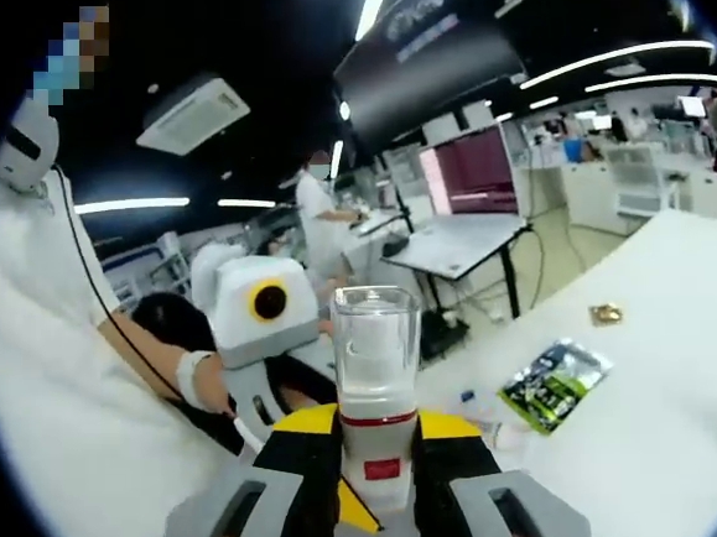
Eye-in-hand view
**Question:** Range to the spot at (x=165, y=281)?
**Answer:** 3.74 m

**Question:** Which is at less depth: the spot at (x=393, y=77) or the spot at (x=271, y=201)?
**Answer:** the spot at (x=393, y=77)

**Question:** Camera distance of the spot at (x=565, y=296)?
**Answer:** 0.41 m

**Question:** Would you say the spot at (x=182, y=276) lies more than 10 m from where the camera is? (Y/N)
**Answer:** N

